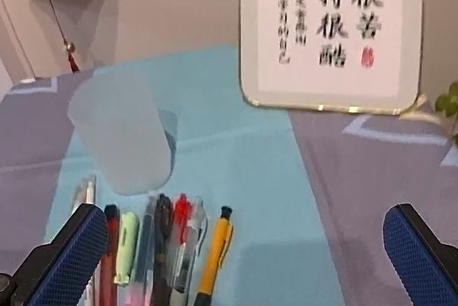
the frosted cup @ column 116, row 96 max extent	11.8 centimetres
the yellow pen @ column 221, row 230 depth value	27.8 centimetres
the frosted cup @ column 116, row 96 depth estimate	31.3 centimetres
